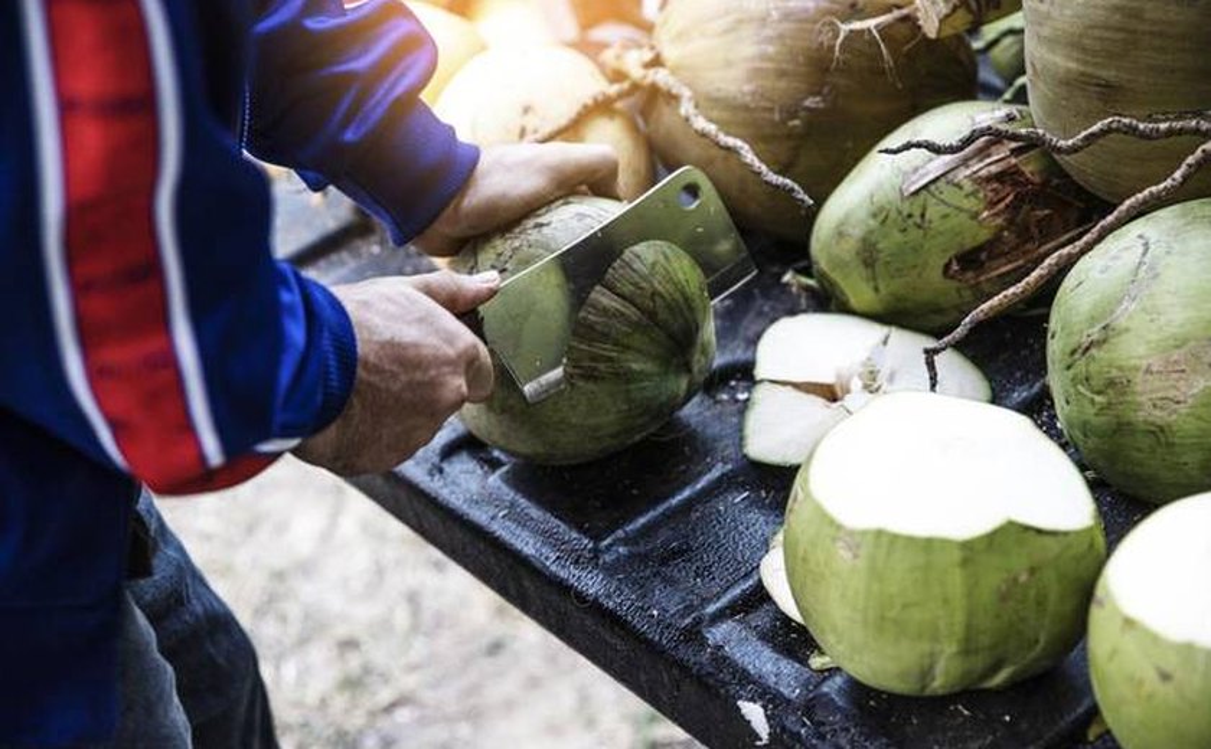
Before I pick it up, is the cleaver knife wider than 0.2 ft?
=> Yep
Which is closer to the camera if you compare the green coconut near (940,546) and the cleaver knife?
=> The green coconut
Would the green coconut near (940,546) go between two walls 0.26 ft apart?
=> Nope
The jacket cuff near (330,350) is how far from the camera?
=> 4 ft
